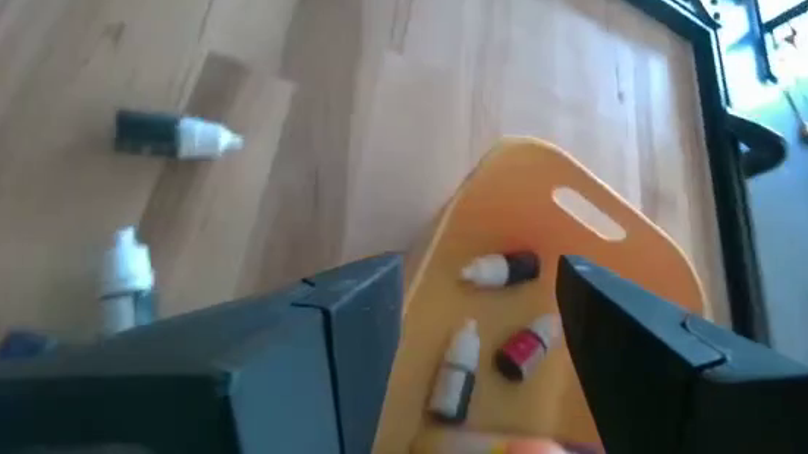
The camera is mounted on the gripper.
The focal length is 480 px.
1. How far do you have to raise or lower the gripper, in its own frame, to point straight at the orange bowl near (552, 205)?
Down: 3.5 centimeters
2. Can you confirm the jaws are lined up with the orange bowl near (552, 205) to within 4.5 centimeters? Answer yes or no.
No
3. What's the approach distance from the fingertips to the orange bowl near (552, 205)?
About 12.9 centimeters
